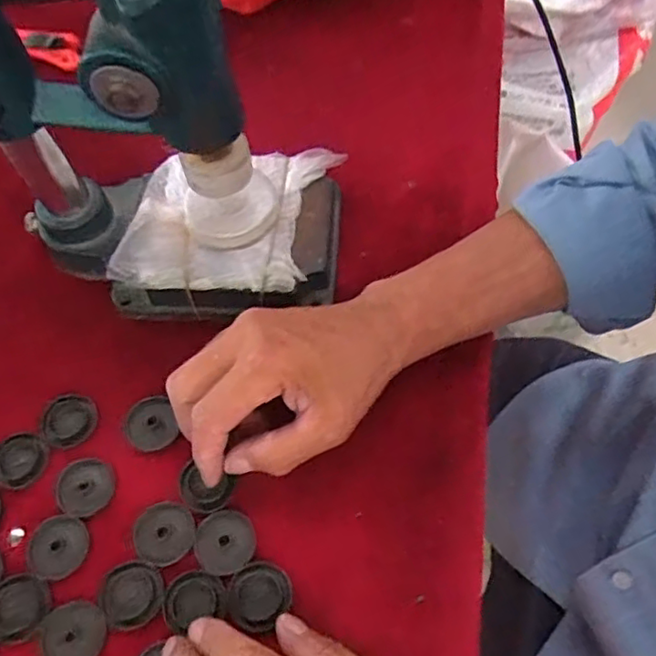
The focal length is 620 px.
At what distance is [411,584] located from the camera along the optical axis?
0.327 m

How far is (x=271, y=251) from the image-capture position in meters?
0.391

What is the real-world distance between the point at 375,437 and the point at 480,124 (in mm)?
274

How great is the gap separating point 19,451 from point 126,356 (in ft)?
0.268

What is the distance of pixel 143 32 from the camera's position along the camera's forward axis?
24.4cm

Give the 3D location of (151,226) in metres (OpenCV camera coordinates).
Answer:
(-0.111, -0.064, 0.389)

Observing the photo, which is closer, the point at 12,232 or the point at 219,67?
the point at 219,67

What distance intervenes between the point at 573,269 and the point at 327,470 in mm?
190

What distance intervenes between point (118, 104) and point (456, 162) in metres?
0.272

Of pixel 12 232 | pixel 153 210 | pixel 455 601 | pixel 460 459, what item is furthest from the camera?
pixel 12 232

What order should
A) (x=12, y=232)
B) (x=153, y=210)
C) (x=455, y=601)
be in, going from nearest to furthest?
(x=455, y=601) < (x=153, y=210) < (x=12, y=232)

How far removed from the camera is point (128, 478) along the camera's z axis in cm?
35.6

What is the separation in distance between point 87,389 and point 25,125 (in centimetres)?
15.7

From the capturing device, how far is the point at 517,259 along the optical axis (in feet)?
1.192

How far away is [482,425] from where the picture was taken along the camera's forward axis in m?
0.369

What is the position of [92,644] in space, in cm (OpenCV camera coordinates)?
(-12.1, 16.3, 31.8)

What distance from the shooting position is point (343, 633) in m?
0.316

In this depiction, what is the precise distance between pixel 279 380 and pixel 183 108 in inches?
5.47

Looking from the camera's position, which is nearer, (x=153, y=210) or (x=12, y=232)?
(x=153, y=210)

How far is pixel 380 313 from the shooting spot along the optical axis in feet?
1.144

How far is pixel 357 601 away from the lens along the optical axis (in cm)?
32.3

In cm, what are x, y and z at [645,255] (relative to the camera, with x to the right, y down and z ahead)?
(19.3, -4.4, 37.6)

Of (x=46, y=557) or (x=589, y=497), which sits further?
(x=589, y=497)
